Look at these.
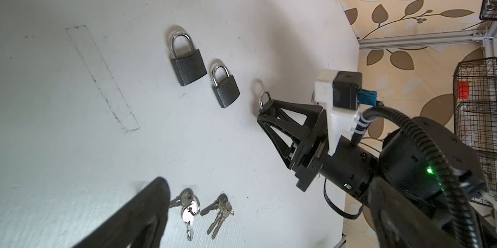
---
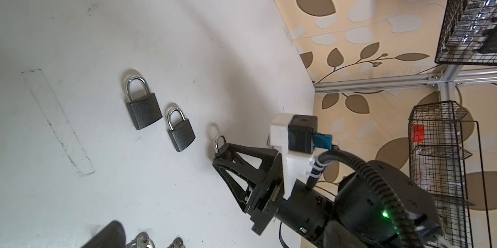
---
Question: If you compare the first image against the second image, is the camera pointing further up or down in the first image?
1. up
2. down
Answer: 2

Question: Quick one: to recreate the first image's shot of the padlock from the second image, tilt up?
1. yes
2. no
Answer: 2

